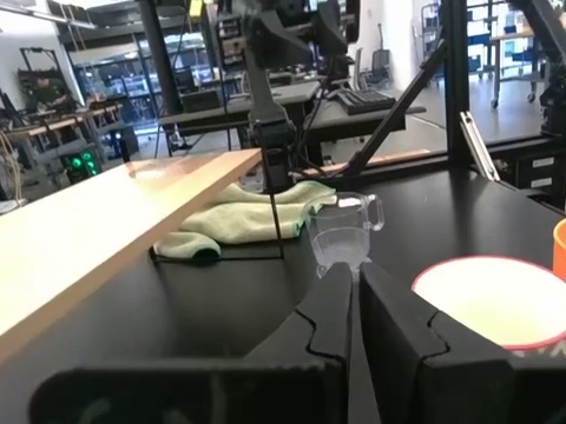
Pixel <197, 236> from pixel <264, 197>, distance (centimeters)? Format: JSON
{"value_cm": 14.1}
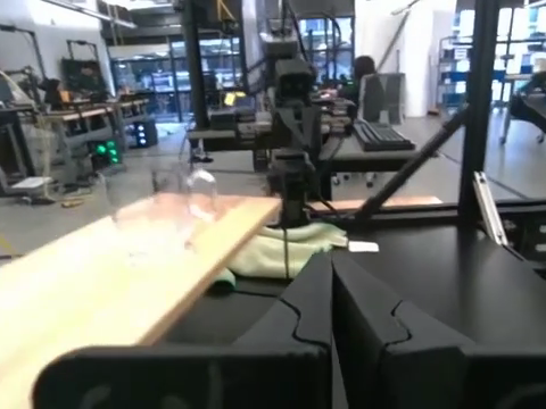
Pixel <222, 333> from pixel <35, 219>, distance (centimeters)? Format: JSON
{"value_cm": 383.1}
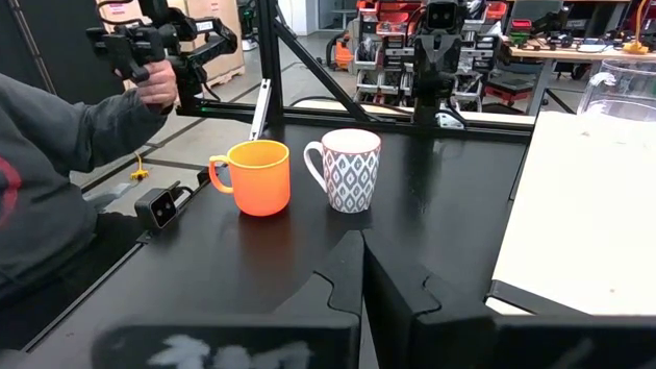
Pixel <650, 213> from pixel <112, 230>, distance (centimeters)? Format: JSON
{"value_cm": 91.7}
